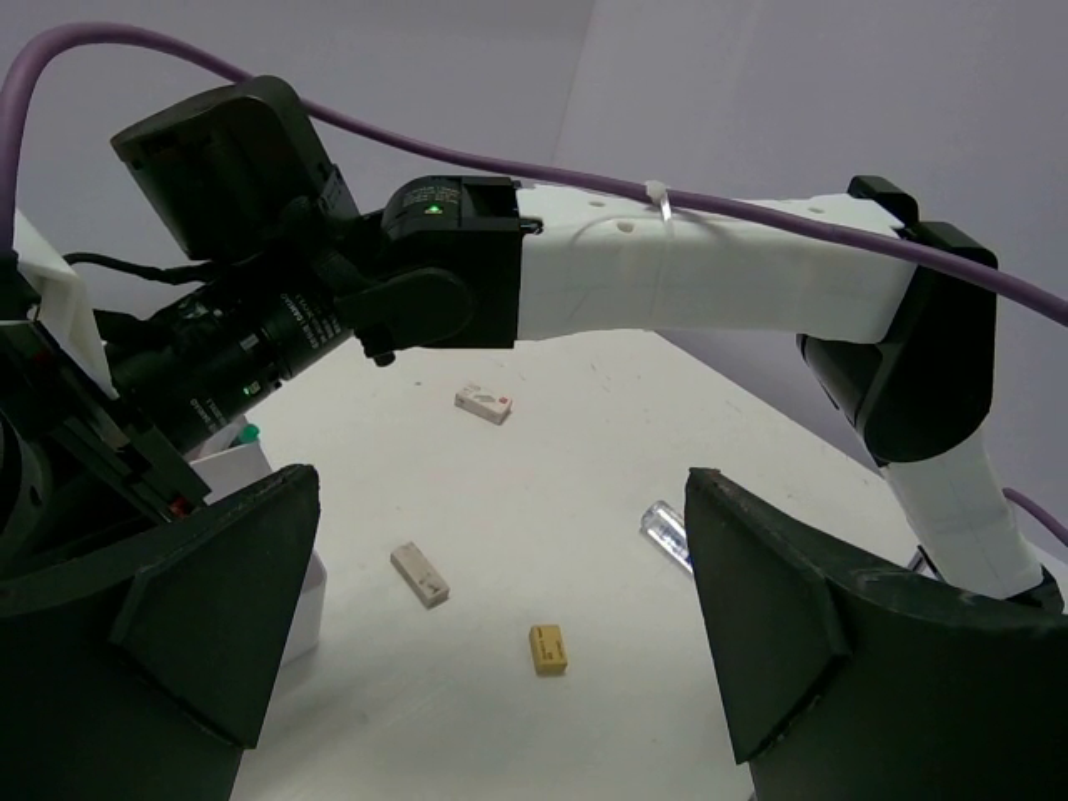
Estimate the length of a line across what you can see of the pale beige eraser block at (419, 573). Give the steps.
Real size ≈ 5.6 cm
Edges: (400, 548), (441, 602)
Size in the image = √((441 - 400)² + (602 - 548)²) = 68 px
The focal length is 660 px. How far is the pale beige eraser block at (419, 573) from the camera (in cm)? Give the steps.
Depth = focal length × real size / size in the image = 660 × 5.6 / 68 = 54.4 cm
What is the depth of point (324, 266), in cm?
26.8
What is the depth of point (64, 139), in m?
0.584
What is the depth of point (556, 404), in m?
0.753
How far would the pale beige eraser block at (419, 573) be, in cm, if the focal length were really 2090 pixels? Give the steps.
Depth = focal length × real size / size in the image = 2090 × 5.6 / 68 = 172.1 cm
